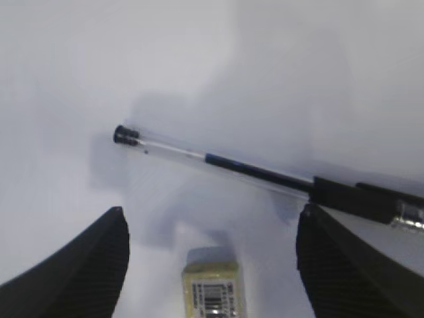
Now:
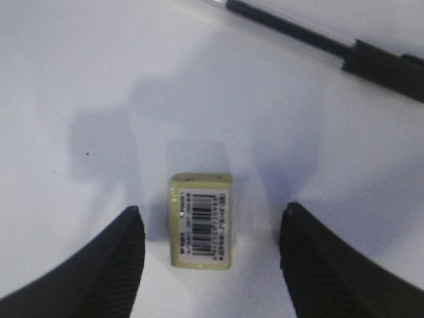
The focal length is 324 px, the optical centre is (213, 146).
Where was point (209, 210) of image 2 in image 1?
[220, 299]
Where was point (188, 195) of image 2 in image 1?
[199, 285]
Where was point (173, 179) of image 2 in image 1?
[184, 271]
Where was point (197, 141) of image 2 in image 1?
[204, 233]
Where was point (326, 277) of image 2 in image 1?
on the gripper
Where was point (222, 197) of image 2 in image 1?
[230, 286]
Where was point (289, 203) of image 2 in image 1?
on the gripper
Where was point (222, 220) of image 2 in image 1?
[233, 309]
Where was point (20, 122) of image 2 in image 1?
[50, 229]
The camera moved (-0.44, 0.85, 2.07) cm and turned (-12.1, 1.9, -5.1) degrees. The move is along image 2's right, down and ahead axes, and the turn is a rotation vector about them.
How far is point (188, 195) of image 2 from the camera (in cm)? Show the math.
Match in image 1: (199, 285)
Lens distortion: small
Without the rotation = (199, 285) rotated by (12.1, -1.9, 5.1) degrees = (181, 208)
Shift in y = 208 - 195 = 13 px
Pixels from centre = 208 - 146 = 62 px
Depth = (focal length · move down - pixels from centre · move ahead) / shift = (324 · 0.85 - 62 · 2.07) / 13 = (275.4 - 128.34) / 13 = 147.06 / 13 = 11.3 cm
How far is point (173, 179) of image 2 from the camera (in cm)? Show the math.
Match in image 1: (184, 271)
Lens distortion: small
Without the rotation = (184, 271) rotated by (12.1, -1.9, 5.1) degrees = (167, 194)
Shift in y = 194 - 179 = 15 px
Pixels from centre = 194 - 146 = 48 px
Depth = (focal length · move down - pixels from centre · move ahead) / shift = (324 · 0.85 - 48 · 2.07) / 15 = (275.4 - 99.36) / 15 = 176.04 / 15 = 11.7 cm
